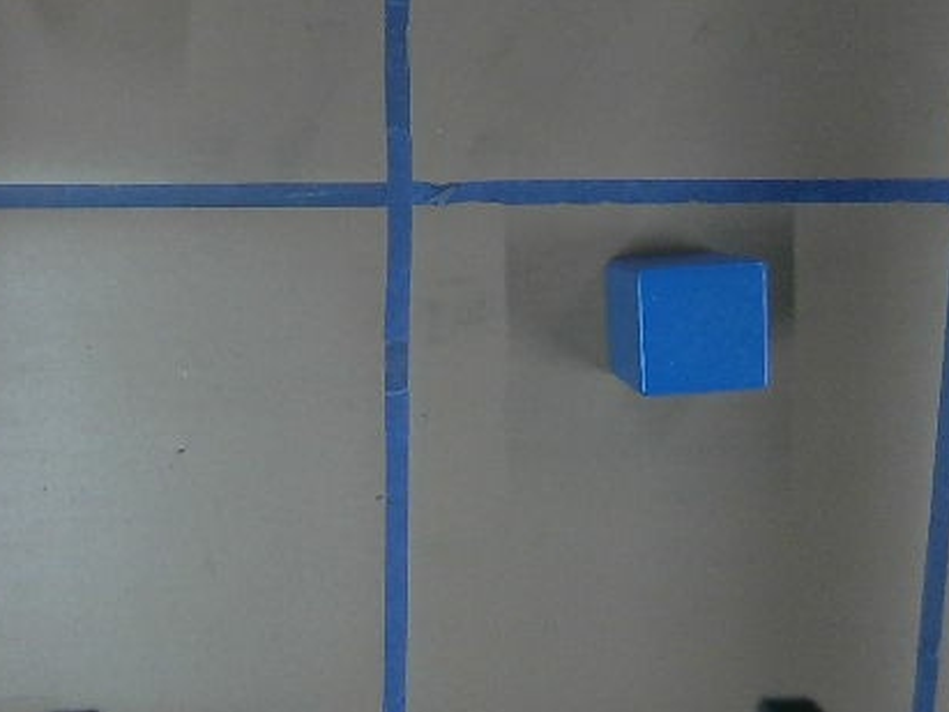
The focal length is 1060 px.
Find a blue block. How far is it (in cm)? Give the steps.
Position in the image: (689, 314)
Endpoints: (610, 327), (769, 321)
Span in the image = √((769 − 610)² + (327 − 321)²) = 159 px
True span ≈ 6.1 cm
Depth = focal length × true span / span in the image = 1060 × 6.1 / 159 = 40.7 cm
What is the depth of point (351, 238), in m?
0.448
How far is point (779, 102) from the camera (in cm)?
44.1
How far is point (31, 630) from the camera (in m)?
0.473
